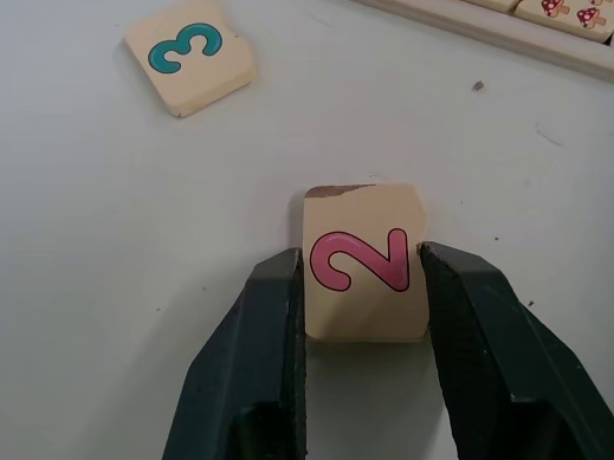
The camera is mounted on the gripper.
the point at (349,429) z distance from camera - 3.6 in
the point at (342,212) camera depth - 4.0 in
the point at (389,218) camera range - 4.0 in
the point at (71,364) vs the point at (544,342) farther - The point at (71,364)
straight-line distance the point at (71,364) to the point at (544,342) - 3.5 in
line length the point at (517,72) to the point at (342,212) - 2.8 in
the point at (517,72) observed depth - 5.0 in
